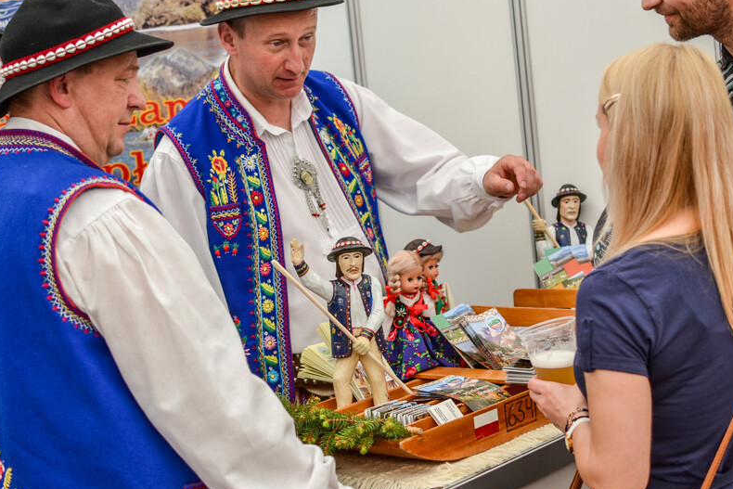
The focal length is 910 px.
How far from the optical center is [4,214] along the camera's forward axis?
1518 mm

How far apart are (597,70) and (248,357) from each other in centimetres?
239

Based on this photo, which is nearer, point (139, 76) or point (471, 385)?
point (471, 385)

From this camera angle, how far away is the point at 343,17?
4.14 meters

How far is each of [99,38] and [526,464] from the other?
119 cm

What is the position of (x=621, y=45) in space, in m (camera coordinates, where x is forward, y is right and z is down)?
(3.99, 1.10, -0.86)

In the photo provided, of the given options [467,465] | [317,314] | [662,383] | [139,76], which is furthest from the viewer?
[139,76]

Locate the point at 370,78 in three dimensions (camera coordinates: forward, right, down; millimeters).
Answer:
(4282, 19, -779)

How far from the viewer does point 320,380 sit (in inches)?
89.4

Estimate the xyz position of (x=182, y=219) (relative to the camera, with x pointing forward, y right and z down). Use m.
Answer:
(2.47, -0.50, -0.07)

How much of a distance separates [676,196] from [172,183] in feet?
4.69

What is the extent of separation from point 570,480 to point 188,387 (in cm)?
99

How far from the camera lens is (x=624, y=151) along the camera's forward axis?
1.49 m

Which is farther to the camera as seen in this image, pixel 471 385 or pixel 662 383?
pixel 471 385

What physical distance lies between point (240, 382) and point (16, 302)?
39 cm

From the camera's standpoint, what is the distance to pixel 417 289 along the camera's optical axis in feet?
7.68

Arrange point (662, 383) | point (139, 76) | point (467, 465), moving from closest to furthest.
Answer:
point (662, 383)
point (467, 465)
point (139, 76)

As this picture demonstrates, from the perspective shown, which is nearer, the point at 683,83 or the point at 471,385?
the point at 683,83

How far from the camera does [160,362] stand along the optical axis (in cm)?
149

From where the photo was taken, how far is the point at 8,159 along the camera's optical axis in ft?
5.22

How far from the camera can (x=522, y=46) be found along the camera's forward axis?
13.5 ft

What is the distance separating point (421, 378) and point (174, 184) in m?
0.85

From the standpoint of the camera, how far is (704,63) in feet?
4.83
